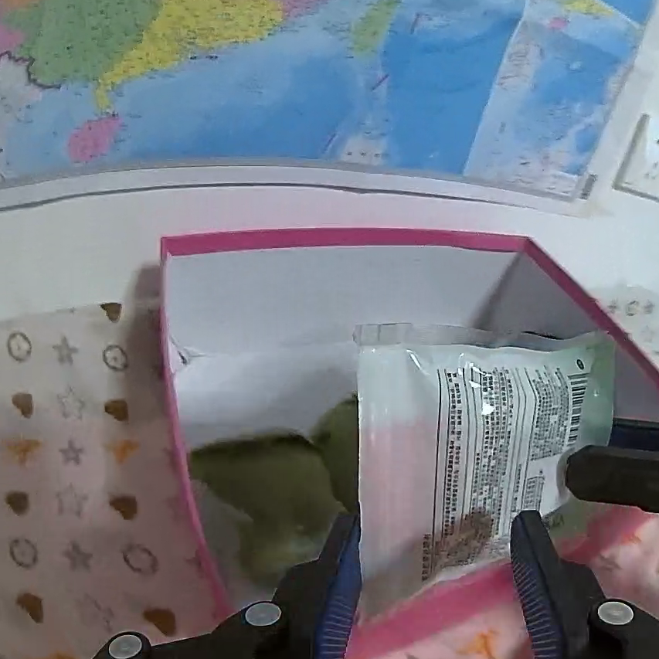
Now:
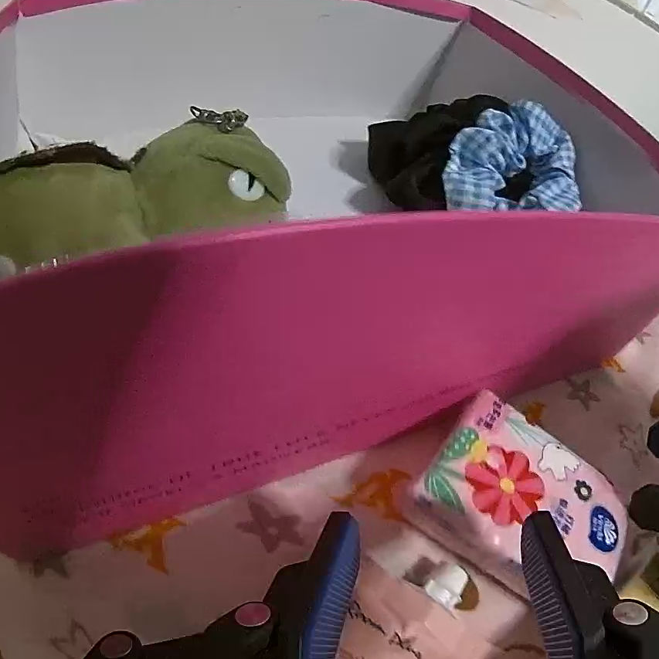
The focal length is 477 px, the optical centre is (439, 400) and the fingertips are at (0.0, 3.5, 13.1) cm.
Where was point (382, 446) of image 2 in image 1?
[482, 614]
